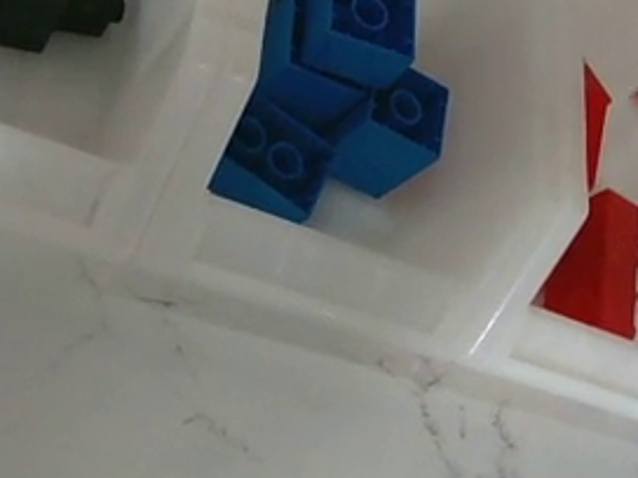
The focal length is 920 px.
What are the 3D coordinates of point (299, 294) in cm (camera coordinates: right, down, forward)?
(-0.7, 1.7, 28.8)

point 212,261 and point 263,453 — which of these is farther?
point 263,453

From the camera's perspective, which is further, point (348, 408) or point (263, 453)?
point (348, 408)

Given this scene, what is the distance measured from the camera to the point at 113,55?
1.044 ft

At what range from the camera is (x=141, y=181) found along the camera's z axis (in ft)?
0.837

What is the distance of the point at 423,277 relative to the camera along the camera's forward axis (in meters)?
0.301

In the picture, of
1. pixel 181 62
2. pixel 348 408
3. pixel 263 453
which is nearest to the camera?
pixel 181 62

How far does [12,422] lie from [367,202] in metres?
0.158

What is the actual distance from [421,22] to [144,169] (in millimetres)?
171

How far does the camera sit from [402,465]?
32.8 cm

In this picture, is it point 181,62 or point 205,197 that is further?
point 205,197

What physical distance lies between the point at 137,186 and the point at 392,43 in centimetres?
10.4

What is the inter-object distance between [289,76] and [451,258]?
0.083 m

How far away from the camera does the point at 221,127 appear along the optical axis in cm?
25.4

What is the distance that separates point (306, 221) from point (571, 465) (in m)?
0.146

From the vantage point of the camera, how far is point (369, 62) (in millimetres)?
299

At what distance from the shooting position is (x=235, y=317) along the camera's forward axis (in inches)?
12.33

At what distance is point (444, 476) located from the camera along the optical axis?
0.336 meters

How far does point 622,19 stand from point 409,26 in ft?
0.468

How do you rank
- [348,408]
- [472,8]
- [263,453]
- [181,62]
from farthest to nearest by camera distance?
[472,8], [348,408], [263,453], [181,62]

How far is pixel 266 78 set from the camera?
0.311 meters

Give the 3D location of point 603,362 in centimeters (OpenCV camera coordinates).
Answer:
(10.3, 4.5, 34.0)

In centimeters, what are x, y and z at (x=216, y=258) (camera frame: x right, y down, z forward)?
(-3.1, 0.6, 27.4)
